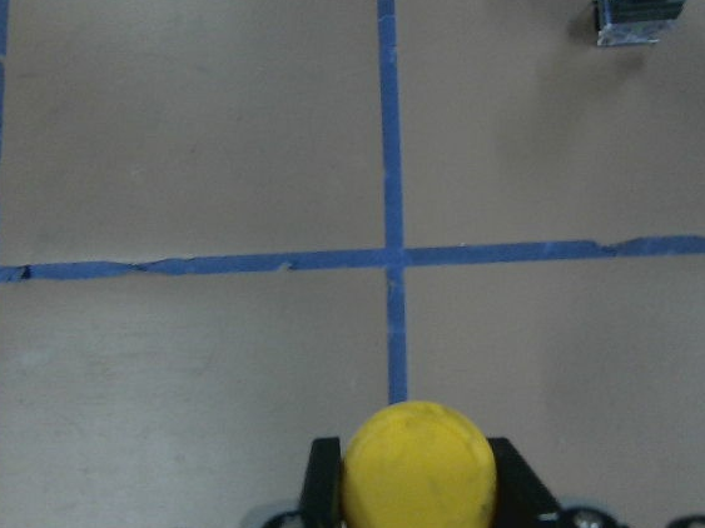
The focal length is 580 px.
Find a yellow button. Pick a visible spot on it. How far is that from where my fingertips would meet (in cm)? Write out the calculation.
Where the fingertips would meet: at (412, 473), depth ≈ 16.0 cm
Yellow button: at (418, 476), depth ≈ 13.6 cm
Ahead = object depth - fingertip depth = 13.6 - 16.0 = -2.4 cm
Right of the fingertips ≈ 0.0 cm
Down from the fingertips ≈ -0.8 cm
Distance = √(ahead² + right² + down²) = √((-2.4)² + 0.0² + (-0.8)²) = 2.5 cm
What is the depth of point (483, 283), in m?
0.311
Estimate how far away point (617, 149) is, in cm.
30.9
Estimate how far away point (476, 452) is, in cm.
13.9
